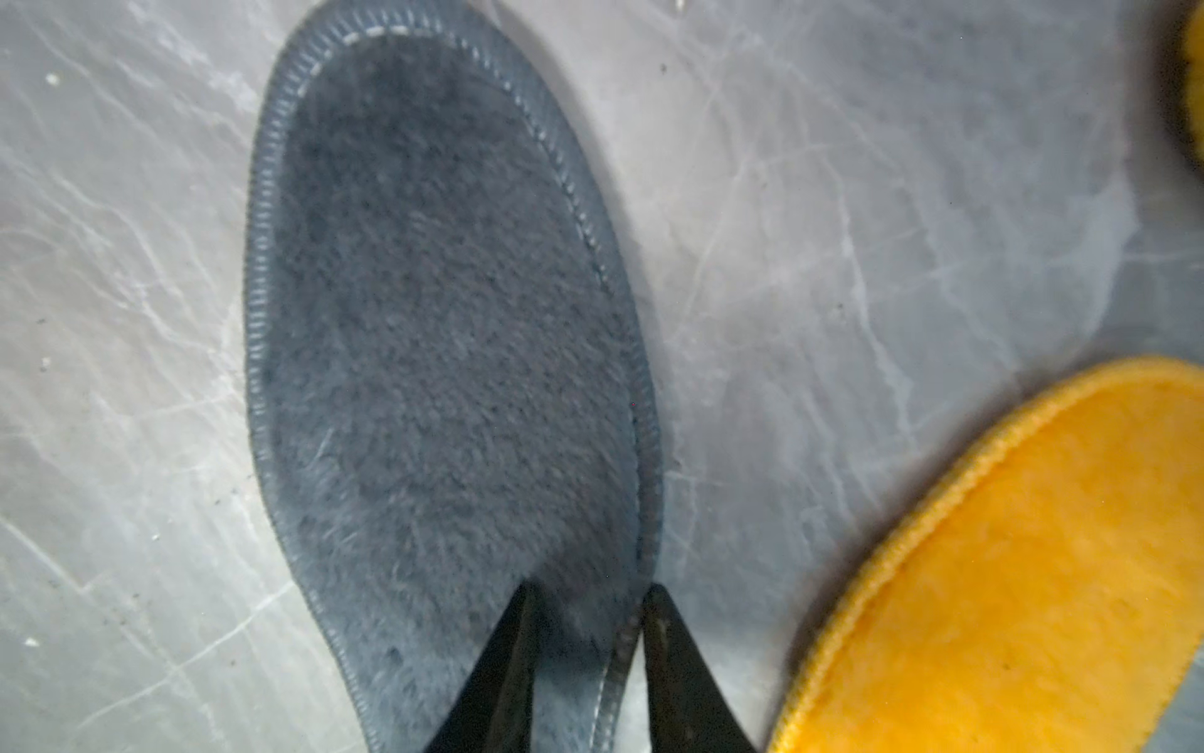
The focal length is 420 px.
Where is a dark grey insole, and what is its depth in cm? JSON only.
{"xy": [443, 325], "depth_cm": 8.6}
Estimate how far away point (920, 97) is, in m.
0.078
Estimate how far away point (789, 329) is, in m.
0.087
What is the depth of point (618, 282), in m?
0.083
